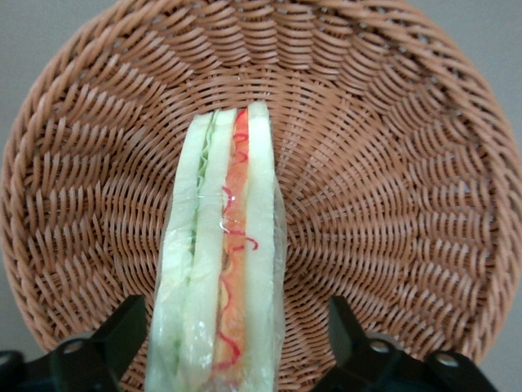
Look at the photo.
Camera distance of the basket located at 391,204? 20.9 cm
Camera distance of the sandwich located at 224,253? 13.3 cm
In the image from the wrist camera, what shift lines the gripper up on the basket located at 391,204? right by 9.7 cm, up by 4.1 cm
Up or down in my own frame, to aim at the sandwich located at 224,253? up
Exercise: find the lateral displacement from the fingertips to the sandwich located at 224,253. left by 0.4 cm
